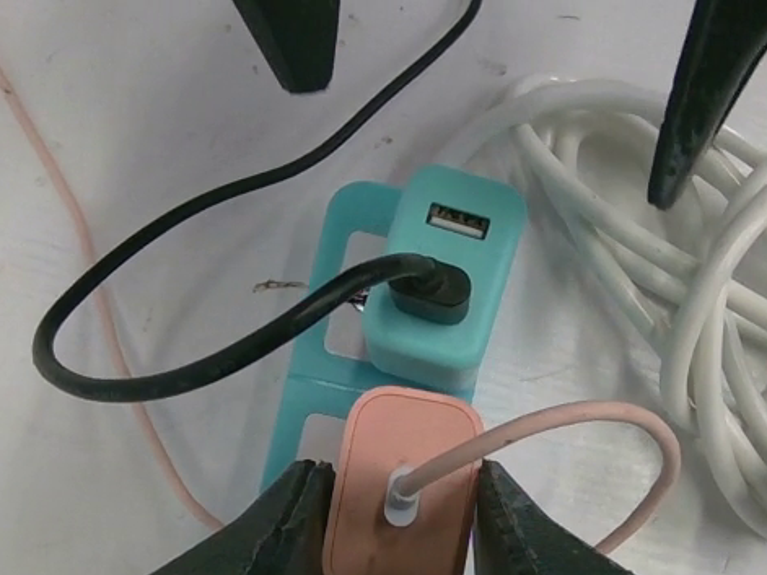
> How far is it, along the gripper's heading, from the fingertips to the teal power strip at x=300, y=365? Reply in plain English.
The teal power strip at x=300, y=365: 42 millimetres.
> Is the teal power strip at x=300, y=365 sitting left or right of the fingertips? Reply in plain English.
Looks like left.
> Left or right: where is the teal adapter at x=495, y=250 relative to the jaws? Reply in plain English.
The teal adapter at x=495, y=250? right.
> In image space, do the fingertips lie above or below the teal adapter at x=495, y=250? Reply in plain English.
The fingertips appear below the teal adapter at x=495, y=250 in the 2D image.
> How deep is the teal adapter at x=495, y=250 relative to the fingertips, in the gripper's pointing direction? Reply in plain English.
About 33 millimetres.
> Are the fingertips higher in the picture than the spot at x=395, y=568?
Yes.
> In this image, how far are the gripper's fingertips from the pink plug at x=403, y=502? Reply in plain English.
About 22 millimetres from the pink plug at x=403, y=502.
